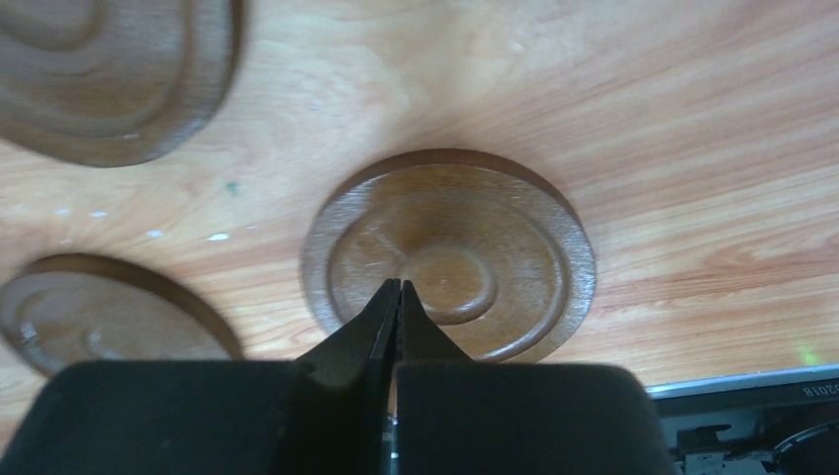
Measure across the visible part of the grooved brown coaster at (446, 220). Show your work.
Physical span: about 10.4 cm
Edges: (314, 224), (595, 277)
Span in pixels = sqrt((595 - 314)^2 + (277 - 224)^2) = 286 px
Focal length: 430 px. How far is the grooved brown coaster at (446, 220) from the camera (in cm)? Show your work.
Depth = focal length * physical span / span in pixels = 430 * 10.4 / 286 = 15.6 cm
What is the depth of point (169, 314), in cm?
18.3
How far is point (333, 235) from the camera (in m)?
0.154
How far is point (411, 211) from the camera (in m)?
0.146
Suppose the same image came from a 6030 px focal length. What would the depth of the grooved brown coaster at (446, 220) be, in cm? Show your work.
Depth = focal length * physical span / span in pixels = 6030 * 10.4 / 286 = 219.3 cm
